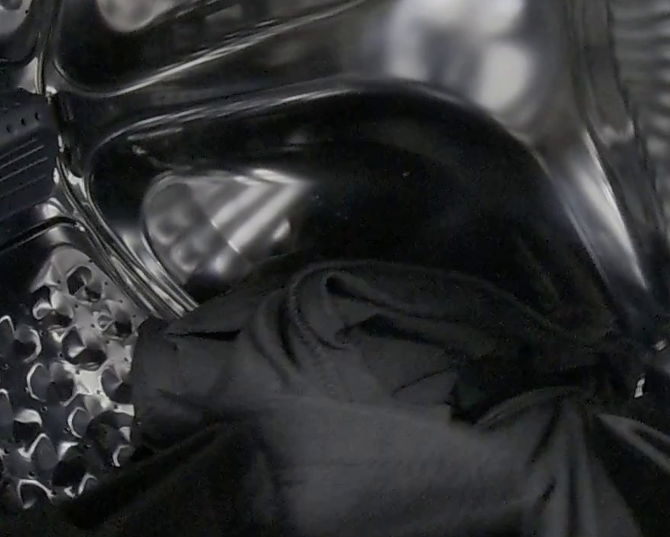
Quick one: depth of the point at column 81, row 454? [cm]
Around 15.9 cm.

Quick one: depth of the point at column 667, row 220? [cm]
Around 19.4 cm.

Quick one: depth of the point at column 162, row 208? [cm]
Around 26.0 cm.

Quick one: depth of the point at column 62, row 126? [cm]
Around 22.0 cm.

